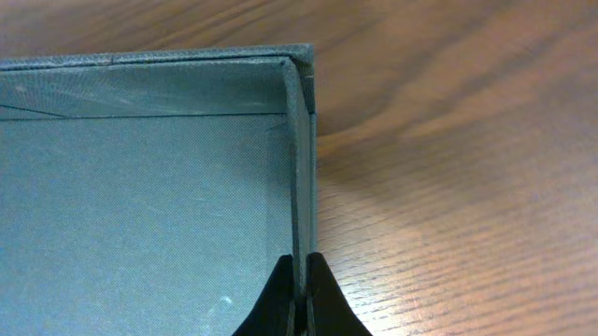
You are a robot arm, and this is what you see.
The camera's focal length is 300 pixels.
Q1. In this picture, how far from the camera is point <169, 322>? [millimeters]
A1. 147

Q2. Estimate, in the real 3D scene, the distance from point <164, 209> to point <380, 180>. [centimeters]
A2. 11

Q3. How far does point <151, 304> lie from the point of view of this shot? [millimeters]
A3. 149

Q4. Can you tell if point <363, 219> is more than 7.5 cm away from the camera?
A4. yes

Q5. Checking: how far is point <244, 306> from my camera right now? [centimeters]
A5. 14

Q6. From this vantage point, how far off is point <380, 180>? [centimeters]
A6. 14

